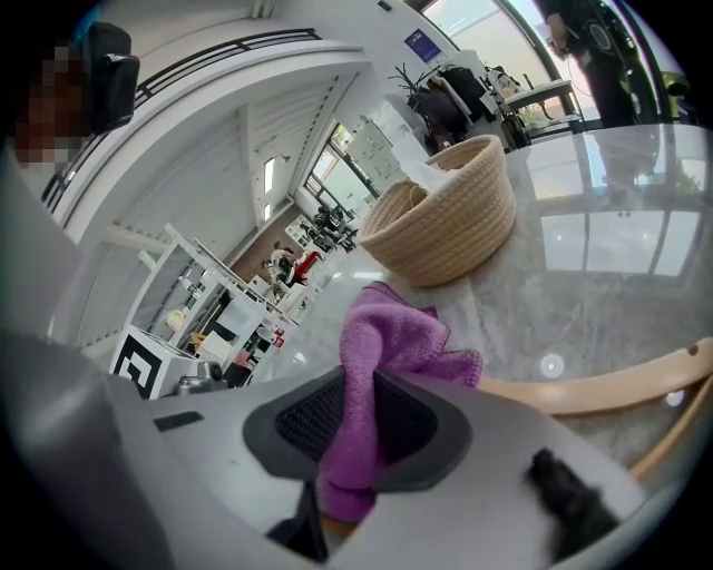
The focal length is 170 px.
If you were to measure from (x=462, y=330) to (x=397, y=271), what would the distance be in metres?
0.094

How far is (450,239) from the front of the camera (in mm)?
140

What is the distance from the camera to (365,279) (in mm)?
321

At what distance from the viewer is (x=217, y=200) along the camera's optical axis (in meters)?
2.370

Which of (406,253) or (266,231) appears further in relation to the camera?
(266,231)

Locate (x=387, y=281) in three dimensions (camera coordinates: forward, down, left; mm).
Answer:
(263, -8, -43)

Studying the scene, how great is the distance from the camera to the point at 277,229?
4564 millimetres

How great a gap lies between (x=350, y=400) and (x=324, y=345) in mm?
187

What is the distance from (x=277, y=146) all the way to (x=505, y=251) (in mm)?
4067

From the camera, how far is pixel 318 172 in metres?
4.185

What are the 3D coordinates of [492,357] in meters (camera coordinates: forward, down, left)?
(0.095, 0.050, -0.093)

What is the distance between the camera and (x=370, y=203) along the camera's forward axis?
4179mm

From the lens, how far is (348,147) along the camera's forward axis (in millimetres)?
2643

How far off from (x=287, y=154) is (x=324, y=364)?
14.942ft

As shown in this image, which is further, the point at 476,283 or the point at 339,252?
the point at 339,252

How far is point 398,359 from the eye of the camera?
0.328 feet

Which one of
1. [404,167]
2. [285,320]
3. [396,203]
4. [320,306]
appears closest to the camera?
[404,167]

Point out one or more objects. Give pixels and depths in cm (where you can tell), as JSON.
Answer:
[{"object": "purple cloth", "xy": [388, 333], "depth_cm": 10.1}, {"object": "woven basket", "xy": [446, 222], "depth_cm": 12.7}, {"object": "hanger", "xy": [607, 390]}]
